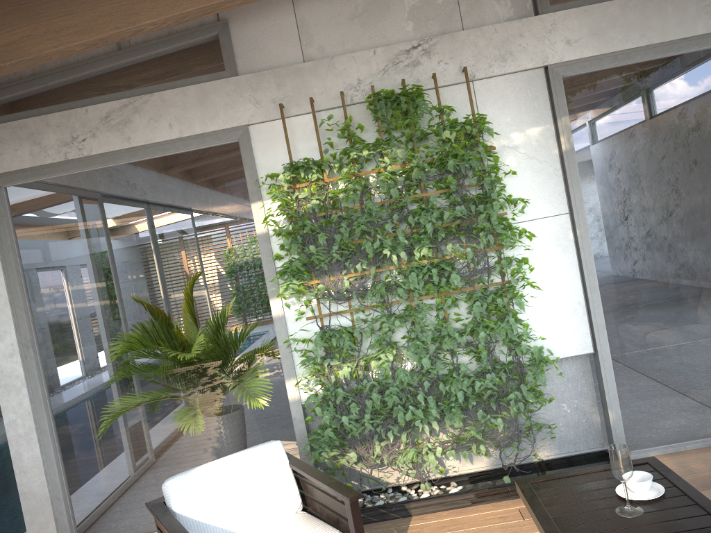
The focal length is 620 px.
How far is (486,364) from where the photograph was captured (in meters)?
3.95

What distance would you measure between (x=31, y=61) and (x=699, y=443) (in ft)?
15.9

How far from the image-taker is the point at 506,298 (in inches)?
155

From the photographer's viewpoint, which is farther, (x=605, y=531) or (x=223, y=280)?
(x=223, y=280)

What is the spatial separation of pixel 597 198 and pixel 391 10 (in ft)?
6.03

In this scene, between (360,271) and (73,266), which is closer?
(360,271)

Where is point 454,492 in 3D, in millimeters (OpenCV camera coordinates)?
(619, 1415, 3854)

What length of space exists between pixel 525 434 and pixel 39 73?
402cm

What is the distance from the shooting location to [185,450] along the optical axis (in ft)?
13.9

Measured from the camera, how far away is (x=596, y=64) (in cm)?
398

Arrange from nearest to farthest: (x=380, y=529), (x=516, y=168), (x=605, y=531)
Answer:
(x=605, y=531)
(x=380, y=529)
(x=516, y=168)

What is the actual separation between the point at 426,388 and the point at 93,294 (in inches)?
92.0

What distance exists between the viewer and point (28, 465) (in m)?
4.21

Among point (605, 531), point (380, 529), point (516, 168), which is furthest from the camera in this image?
point (516, 168)

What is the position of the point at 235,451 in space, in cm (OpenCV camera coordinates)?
(-82, 127, 422)

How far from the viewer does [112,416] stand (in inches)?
167

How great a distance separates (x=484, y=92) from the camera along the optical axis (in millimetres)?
4038

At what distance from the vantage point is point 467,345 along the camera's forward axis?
13.4 ft

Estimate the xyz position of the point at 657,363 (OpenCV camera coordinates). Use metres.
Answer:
(2.01, 0.64, 4.09)

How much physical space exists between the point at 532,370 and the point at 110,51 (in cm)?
356

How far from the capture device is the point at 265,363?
418 cm

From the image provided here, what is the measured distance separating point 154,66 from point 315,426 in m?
2.67

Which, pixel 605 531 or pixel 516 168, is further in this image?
pixel 516 168
